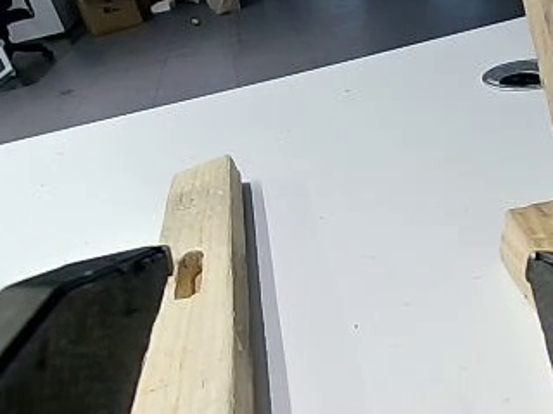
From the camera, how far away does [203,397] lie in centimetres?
15.7

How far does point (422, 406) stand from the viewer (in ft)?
0.514

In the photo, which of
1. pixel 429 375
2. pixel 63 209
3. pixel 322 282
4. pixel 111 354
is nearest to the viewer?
pixel 111 354

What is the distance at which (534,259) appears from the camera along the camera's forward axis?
0.085 m

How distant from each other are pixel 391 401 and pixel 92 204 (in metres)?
0.239

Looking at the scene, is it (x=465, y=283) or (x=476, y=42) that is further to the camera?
(x=476, y=42)

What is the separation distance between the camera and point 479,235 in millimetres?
216

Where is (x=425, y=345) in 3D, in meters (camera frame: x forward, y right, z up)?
(0.176, 0.052, -0.049)

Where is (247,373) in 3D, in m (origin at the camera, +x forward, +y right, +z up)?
(0.177, -0.009, -0.056)

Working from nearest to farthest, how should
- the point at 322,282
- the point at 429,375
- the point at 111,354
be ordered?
the point at 111,354, the point at 429,375, the point at 322,282

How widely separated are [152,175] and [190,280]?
161 mm

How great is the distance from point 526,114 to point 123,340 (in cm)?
29.0

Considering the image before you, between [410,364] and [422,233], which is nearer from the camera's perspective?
[410,364]

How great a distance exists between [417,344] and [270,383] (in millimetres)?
54

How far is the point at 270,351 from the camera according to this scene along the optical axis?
0.195 meters

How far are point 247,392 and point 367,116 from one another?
23.6 centimetres

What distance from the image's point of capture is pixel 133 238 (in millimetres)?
292

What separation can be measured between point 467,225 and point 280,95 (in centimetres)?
24.2

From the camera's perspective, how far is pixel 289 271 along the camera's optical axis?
23.2cm

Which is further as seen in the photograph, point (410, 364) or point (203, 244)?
point (203, 244)

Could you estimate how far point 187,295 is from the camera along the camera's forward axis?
0.202 metres

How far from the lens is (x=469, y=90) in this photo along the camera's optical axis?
0.354 m

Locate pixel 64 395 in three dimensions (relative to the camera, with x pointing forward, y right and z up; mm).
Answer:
(70, -26, -24)
